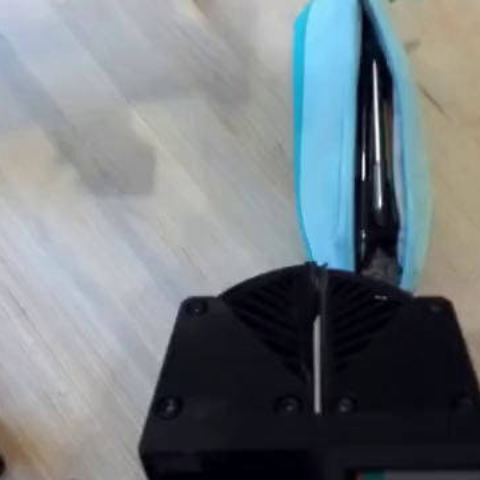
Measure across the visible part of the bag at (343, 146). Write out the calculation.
Physical size ≈ 8.9 cm
Edges: (294, 150), (420, 142)
Size in pixels = sqrt((420 - 294)^2 + (150 - 142)^2) = 126 px
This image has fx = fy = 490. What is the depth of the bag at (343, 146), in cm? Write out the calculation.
Depth = focal length * physical size / size in pixels = 490 * 8.9 / 126 = 34.6 cm
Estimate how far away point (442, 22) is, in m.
0.386
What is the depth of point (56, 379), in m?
0.347
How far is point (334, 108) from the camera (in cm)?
29.7
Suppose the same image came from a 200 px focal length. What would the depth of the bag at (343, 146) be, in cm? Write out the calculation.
Depth = focal length * physical size / size in pixels = 200 * 8.9 / 126 = 14.1 cm
